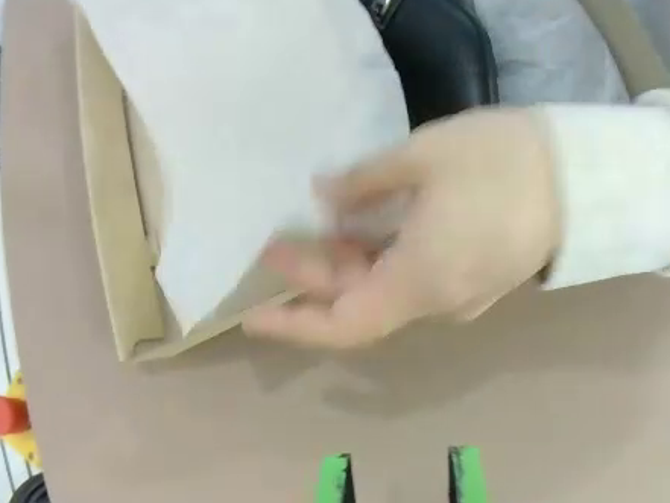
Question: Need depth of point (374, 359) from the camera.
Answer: 15.3 inches.

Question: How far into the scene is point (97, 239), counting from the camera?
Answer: 15.2 inches.

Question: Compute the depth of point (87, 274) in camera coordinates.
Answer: 16.7 inches.

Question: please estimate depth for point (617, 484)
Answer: 13.7 inches.

